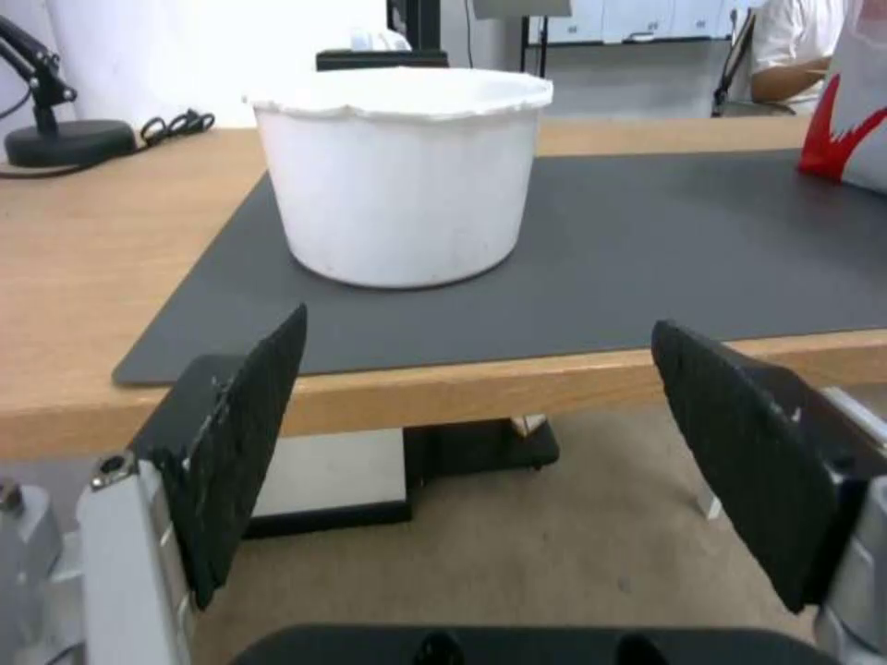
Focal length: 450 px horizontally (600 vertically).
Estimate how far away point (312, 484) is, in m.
1.133
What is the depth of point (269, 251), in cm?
38.2
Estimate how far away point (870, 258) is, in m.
0.387
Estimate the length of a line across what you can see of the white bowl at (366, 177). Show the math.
Physical size ~ 19.1 cm
Opposite edges: (270, 177), (529, 177)
Apparent size = 529 - 270 = 259 px
